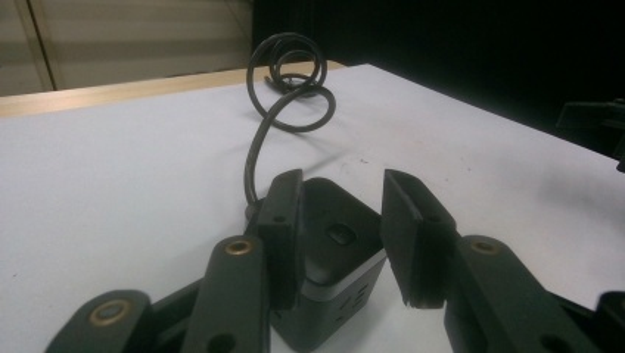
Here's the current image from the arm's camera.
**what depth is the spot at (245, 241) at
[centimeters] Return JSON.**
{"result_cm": 7.0}

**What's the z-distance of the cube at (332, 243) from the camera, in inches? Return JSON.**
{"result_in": 5.7}

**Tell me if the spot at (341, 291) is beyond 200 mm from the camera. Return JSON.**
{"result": false}

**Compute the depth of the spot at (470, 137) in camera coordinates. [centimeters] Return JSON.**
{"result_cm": 42.6}

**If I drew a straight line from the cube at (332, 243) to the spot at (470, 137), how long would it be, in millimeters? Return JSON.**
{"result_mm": 355}

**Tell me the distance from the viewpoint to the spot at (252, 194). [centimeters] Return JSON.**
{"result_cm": 21.2}

